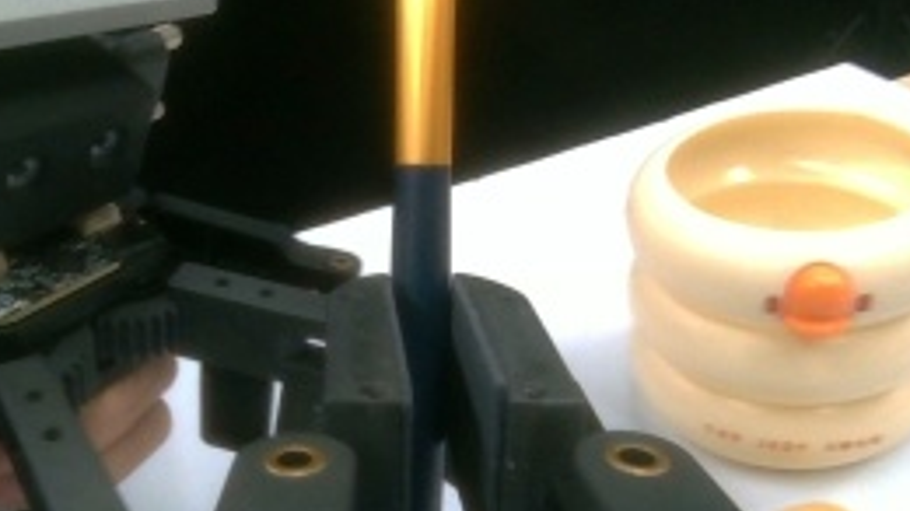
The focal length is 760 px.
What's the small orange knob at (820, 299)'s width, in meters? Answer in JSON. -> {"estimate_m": 0.020}
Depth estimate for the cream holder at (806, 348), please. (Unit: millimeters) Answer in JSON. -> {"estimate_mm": 229}
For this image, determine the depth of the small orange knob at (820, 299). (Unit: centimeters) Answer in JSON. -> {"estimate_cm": 21.0}
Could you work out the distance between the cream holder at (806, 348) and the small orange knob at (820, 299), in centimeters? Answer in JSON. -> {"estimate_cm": 2.5}
